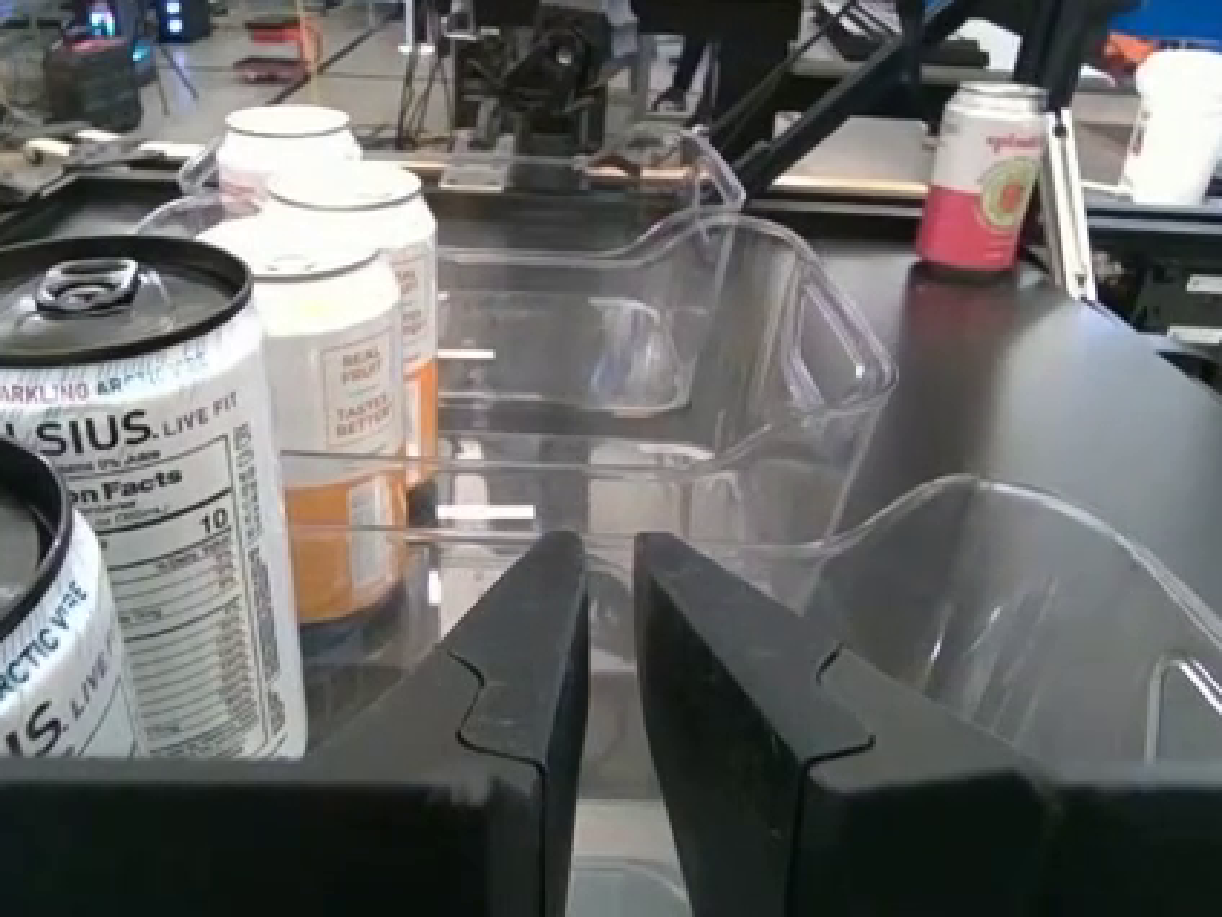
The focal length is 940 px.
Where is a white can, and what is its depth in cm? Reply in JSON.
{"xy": [329, 298], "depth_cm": 25.1}
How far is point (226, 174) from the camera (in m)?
0.28
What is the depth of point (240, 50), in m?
4.19
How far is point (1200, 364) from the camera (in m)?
0.74
